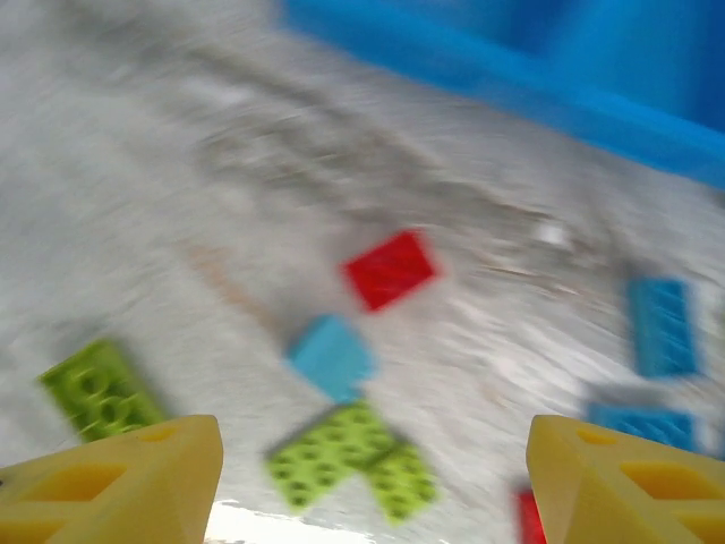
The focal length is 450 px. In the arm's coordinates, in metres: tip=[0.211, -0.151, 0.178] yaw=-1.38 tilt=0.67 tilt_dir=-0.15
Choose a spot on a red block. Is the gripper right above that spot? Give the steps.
Red block: at (397, 266)
Going straight down, the gripper lands at: (302, 386)
Error right in the picture ≈ 0.047 m
Error up in the picture ≈ 0.064 m
Picture right, in the arm's axes = (cos(yaw), sin(yaw)) = (cos(-1.38), sin(-1.38)) = (0.190, -0.982)
Picture up, in the arm's axes = (-sin(yaw), cos(yaw)) = (0.982, 0.190)
Move = error right × picture right + error up × picture up = 0.047 × (0.190, -0.982) + 0.064 × (0.982, 0.190) = (0.072, -0.034) m
New position = tip + move = (0.211, -0.151) + (0.072, -0.034) = (0.283, -0.185) m
Distance to move = √(0.072² + (-0.034)²) = 0.080 m
Lined up (within 0.02 m)? 0.080 ≥ 0.02, so no
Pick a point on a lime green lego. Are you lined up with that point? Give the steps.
Lime green lego: at (94, 385)
Going straight down, the gripper lands at: (302, 386)
Error right in the picture ≈ -0.098 m
Error up in the picture ≈ 0.004 m
Picture right, in the arm's axes = (cos(yaw), sin(yaw)) = (cos(-1.38), sin(-1.38)) = (0.190, -0.982)
Picture up, in the arm's axes = (-sin(yaw), cos(yaw)) = (0.982, 0.190)
Move = error right × picture right + error up × picture up = -0.098 × (0.190, -0.982) + 0.004 × (0.982, 0.190) = (-0.015, 0.097) m
New position = tip + move = (0.211, -0.151) + (-0.015, 0.097) = (0.196, -0.054) m
Distance to move = √((-0.015)² + 0.097²) = 0.098 m
Lined up (within 0.02 m)? 0.098 ≥ 0.02, so no
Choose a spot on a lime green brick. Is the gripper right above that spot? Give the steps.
Lime green brick: at (401, 481)
Going straight down, the gripper lands at: (302, 386)
Error right in the picture ≈ 0.051 m
Error up in the picture ≈ -0.048 m
Picture right, in the arm's axes = (cos(yaw), sin(yaw)) = (cos(-1.38), sin(-1.38)) = (0.190, -0.982)
Picture up, in the arm's axes = (-sin(yaw), cos(yaw)) = (0.982, 0.190)
Move = error right × picture right + error up × picture up = 0.051 × (0.190, -0.982) + (-0.048) × (0.982, 0.190) = (-0.037, -0.059) m
New position = tip + move = (0.211, -0.151) + (-0.037, -0.059) = (0.174, -0.210) m
Distance to move = √((-0.037)² + (-0.059)²) = 0.070 m
Lined up (within 0.02 m)? 0.070 ≥ 0.02, so no
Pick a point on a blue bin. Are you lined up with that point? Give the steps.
Blue bin: at (623, 74)
Going straight down, the gripper lands at: (302, 386)
Error right in the picture ≈ 0.224 m
Error up in the picture ≈ 0.215 m
Picture right, in the arm's axes = (cos(yaw), sin(yaw)) = (cos(-1.38), sin(-1.38)) = (0.190, -0.982)
Picture up, in the arm's axes = (-sin(yaw), cos(yaw)) = (0.982, 0.190)
Move = error right × picture right + error up × picture up = 0.224 × (0.190, -0.982) + 0.215 × (0.982, 0.190) = (0.254, -0.179) m
New position = tip + move = (0.211, -0.151) + (0.254, -0.179) = (0.465, -0.330) m
Distance to move = √(0.254² + (-0.179)²) = 0.311 m
Lined up (within 0.02 m)? 0.311 ≥ 0.02, so no
